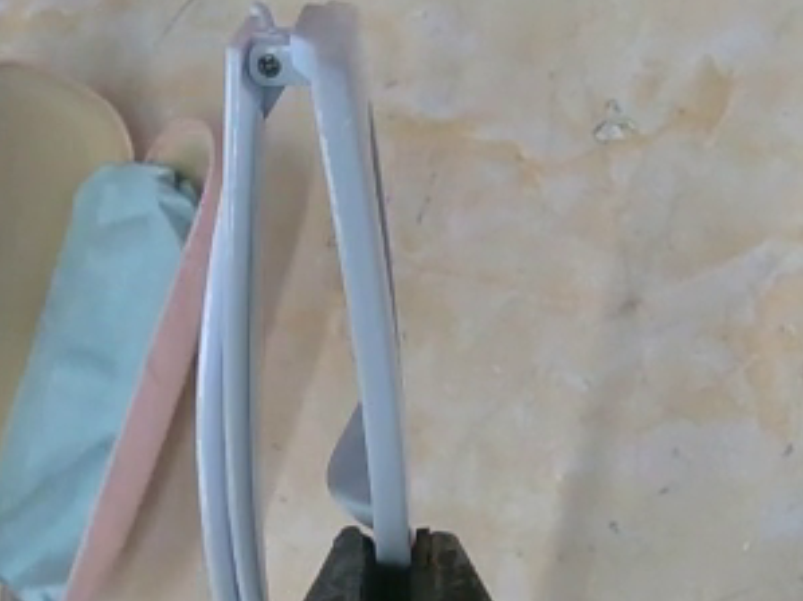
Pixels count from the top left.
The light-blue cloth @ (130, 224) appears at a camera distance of 31.5 cm.
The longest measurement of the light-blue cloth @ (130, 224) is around 13.4 cm.
